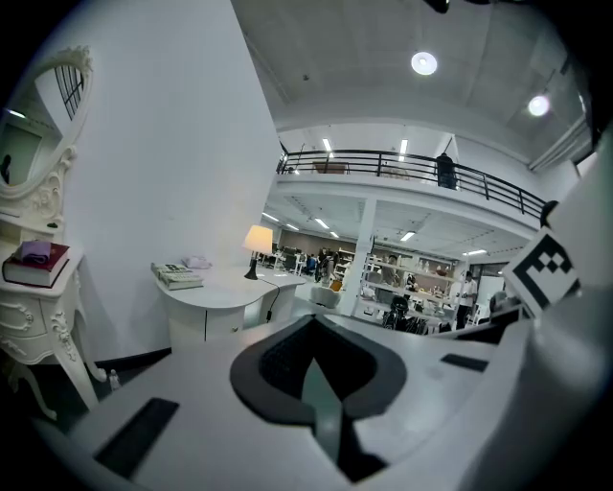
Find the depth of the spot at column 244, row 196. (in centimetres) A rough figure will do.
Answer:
About 114 centimetres.
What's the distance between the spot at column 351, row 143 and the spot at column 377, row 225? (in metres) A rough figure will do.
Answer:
I get 2.87 metres.
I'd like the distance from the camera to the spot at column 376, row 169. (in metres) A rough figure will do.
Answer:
2.87 metres.
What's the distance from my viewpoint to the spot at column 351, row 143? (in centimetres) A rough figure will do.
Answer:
408 centimetres from the camera.
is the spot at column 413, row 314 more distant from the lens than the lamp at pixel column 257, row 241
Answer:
yes
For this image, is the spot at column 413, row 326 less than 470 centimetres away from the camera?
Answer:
yes
